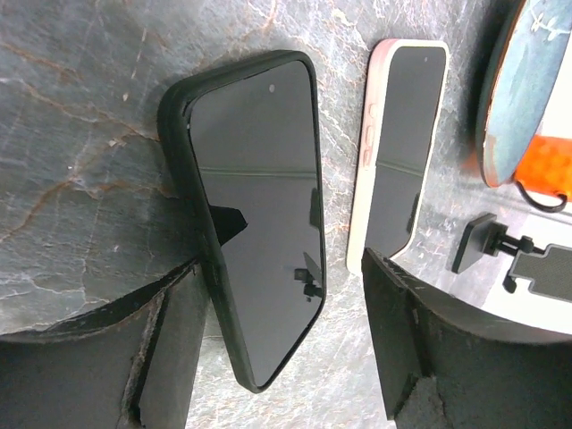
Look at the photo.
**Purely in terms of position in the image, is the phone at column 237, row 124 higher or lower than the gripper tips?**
The phone at column 237, row 124 is higher in the image.

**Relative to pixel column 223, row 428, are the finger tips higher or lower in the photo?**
In the photo, the finger tips appear higher than pixel column 223, row 428.

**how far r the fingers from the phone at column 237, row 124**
The Euclidean distance from the gripper fingertips to the phone at column 237, row 124 is 59 mm.

